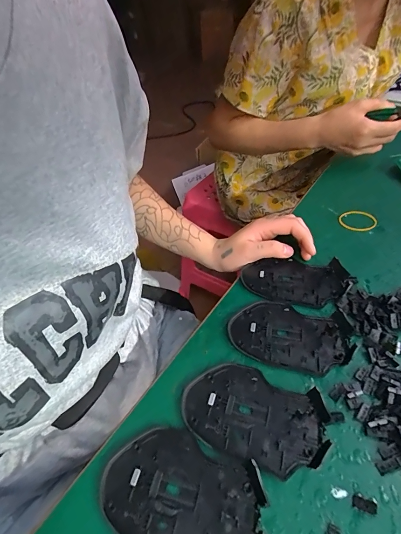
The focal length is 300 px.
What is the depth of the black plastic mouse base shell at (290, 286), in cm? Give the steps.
Opposite edges: (240, 280), (355, 279)
Physical span ≈ 13.2 cm
Span in the image = √((355 - 240)² + (280 - 279)²) = 115 px
Depth = focal length × physical span / span in the image = 300 × 13.2 / 115 = 34.4 cm
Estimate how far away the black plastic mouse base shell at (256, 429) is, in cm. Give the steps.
Opposite edges: (188, 385), (325, 454)
Physical span ≈ 12.6 cm
Span in the image = √((325 - 188)² + (454 - 385)²) = 153 px
Depth = focal length × physical span / span in the image = 300 × 12.6 / 153 = 24.7 cm
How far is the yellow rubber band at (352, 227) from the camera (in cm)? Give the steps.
Opposite edges: (337, 219), (377, 222)
Physical span ≈ 5.6 cm
Span in the image = √((377 - 337)² + (222 - 219)²) = 40 px
Depth = focal length × physical span / span in the image = 300 × 5.6 / 40 = 42.0 cm
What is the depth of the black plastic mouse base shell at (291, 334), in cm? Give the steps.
Opposite edges: (229, 321), (351, 358)
Physical span ≈ 12.6 cm
Span in the image = √((351 - 229)² + (358 - 321)²) = 127 px
Depth = focal length × physical span / span in the image = 300 × 12.6 / 127 = 29.8 cm
